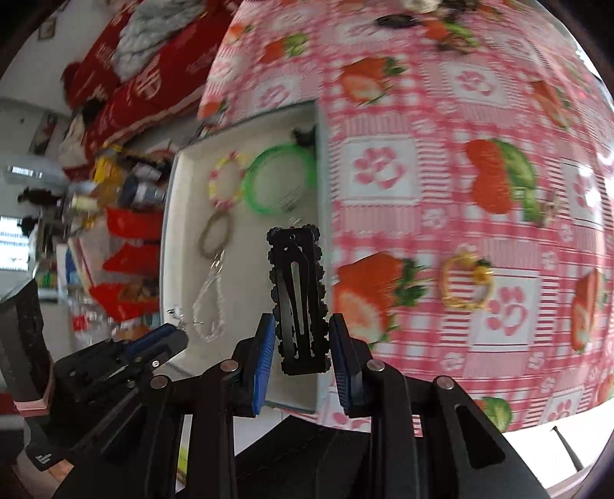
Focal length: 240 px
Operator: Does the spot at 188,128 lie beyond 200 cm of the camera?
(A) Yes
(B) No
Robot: (B) No
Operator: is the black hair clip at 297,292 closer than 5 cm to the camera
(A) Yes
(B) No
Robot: (B) No
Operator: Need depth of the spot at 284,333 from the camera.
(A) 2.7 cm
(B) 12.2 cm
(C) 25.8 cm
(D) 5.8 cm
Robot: (B) 12.2 cm
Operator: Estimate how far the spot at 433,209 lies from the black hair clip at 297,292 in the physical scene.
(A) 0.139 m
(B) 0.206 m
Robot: (A) 0.139 m
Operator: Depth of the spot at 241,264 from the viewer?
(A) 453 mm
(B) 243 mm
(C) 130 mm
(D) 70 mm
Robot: (B) 243 mm
